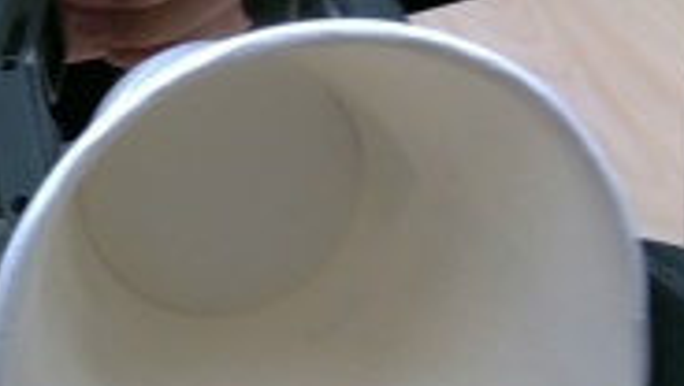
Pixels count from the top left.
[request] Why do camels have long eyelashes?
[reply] Their long eyelashes help keep blowing sand out of their eyes.
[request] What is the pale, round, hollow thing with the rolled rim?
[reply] A paper cup
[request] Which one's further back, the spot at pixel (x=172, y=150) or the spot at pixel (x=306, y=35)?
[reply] the spot at pixel (x=172, y=150)
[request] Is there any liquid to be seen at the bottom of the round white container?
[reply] No, it's empty
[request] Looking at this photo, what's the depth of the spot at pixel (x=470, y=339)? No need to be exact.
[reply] approximately 11 cm
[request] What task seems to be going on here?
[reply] Handling a paper cup
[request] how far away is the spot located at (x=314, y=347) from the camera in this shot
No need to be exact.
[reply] approximately 14 cm
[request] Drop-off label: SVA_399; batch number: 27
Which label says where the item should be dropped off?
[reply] SVA_399
